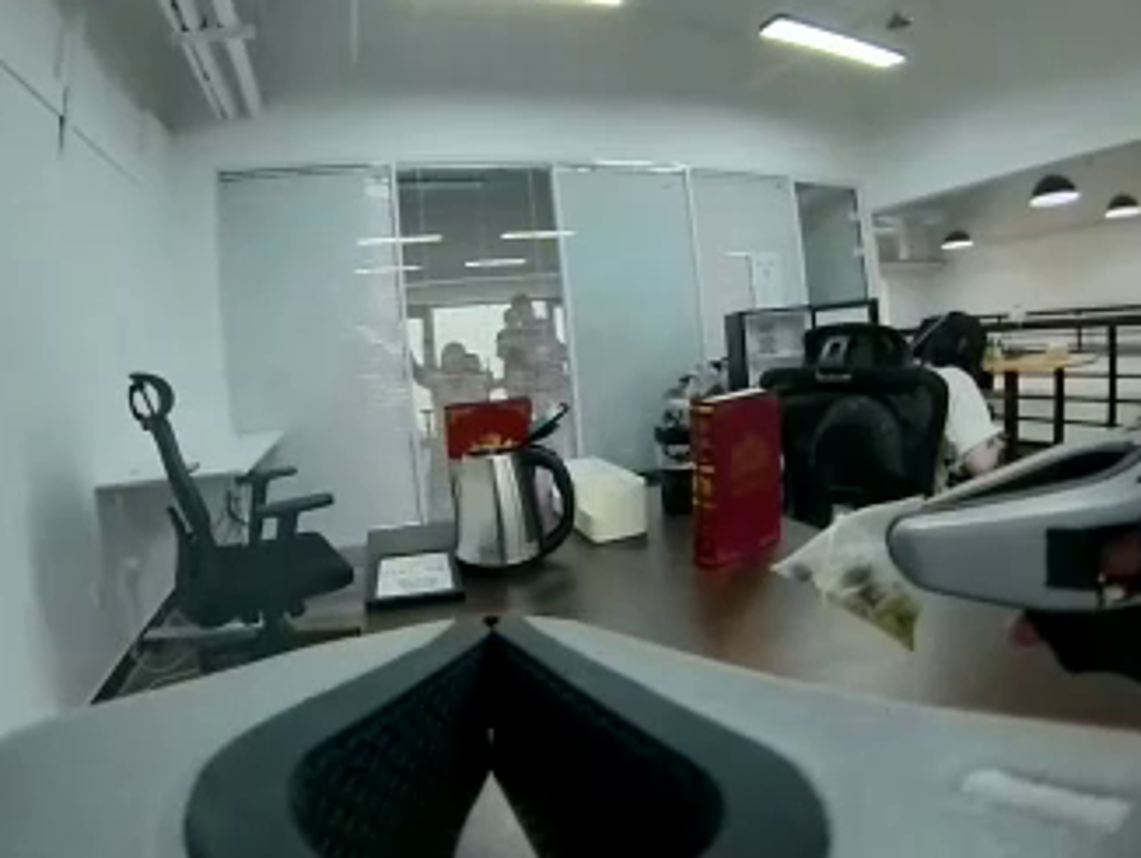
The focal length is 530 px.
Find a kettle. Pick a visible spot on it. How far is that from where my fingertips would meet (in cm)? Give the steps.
Where the fingertips would meet: at (532, 607), depth ≈ 11.0 cm
Kettle: at (502, 530), depth ≈ 85.2 cm
Ahead = object depth - fingertip depth = 85.2 - 11.0 = 74.2 cm
Right of the fingertips ≈ 0.1 cm
Down from the fingertips ≈ 22.3 cm
Straight-line distance = √(ahead² + right² + down²) = √(74.2² + 0.1² + 22.3²) = 77.5 cm
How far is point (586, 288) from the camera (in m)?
3.547
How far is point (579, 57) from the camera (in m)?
3.505
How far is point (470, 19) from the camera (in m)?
3.287
